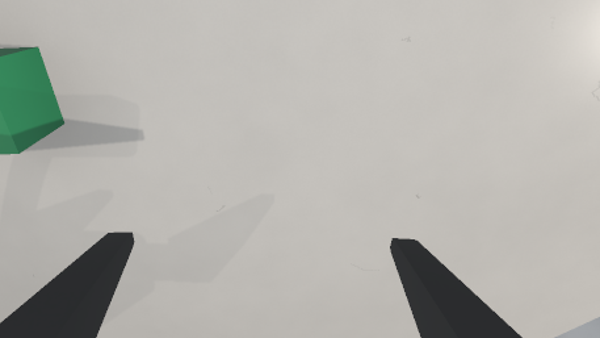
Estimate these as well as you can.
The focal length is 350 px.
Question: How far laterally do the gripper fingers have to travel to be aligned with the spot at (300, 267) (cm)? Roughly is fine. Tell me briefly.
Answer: Maybe 2 cm right.

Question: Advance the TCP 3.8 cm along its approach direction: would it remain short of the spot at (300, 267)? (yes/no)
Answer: Yes.

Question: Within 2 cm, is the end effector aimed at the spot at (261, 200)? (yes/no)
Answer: No.

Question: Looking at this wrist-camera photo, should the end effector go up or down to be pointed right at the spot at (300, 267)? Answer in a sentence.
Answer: That's a move down.

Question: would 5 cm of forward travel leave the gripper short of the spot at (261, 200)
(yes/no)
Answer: Yes.

